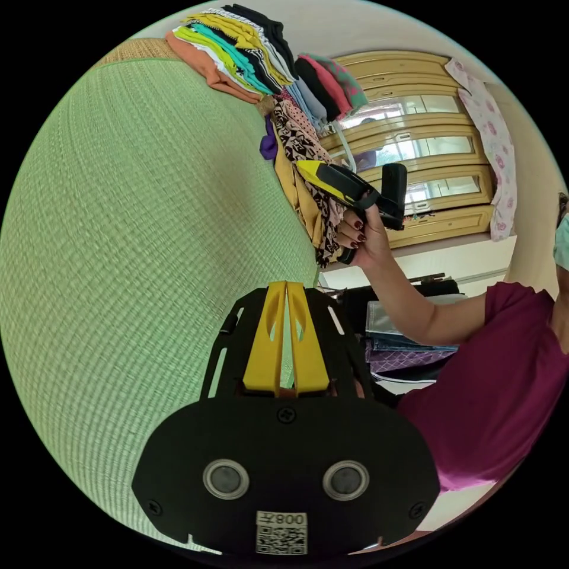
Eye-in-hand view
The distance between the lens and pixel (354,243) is 235 millimetres.
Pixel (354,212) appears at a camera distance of 216 millimetres.
